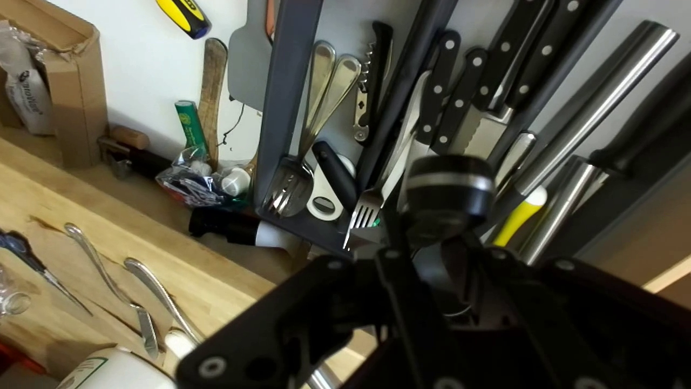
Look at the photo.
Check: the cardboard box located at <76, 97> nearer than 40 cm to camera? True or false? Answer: false
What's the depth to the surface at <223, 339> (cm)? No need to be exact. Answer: 9 cm
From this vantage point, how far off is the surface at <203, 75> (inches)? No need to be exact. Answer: 18 in
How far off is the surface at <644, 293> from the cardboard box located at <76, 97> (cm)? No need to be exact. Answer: 59 cm
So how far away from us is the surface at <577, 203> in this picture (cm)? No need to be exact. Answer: 36 cm
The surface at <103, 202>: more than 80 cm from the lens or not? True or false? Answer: false
